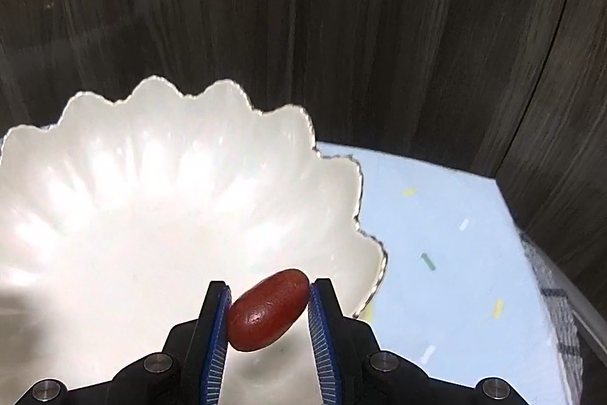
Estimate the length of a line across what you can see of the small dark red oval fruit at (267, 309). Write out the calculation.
True size: about 1.7 cm
Endpoints: (252, 287), (284, 333)
Size in the image = sqrt((284 - 252)^2 + (333 - 287)^2) = 56 px
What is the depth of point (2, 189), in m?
0.231
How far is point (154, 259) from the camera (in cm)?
25.0
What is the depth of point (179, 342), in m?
0.083
